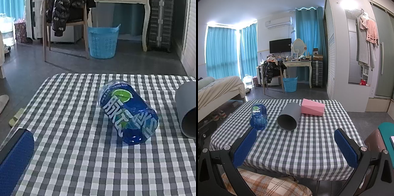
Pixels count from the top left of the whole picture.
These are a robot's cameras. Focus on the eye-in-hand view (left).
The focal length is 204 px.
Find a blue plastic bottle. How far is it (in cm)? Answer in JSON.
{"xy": [128, 111], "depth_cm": 30.0}
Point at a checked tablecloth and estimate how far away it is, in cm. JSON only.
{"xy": [107, 171], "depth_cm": 26.1}
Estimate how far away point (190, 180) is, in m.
0.242
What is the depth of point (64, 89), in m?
0.470
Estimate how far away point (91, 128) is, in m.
0.349
